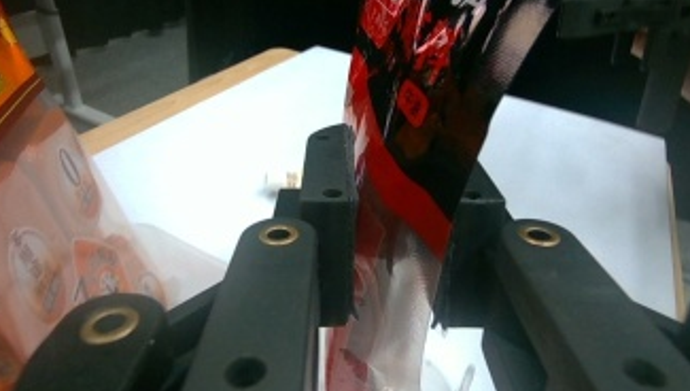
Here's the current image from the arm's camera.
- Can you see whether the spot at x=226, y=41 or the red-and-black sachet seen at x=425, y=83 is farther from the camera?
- The spot at x=226, y=41 lies farther out.
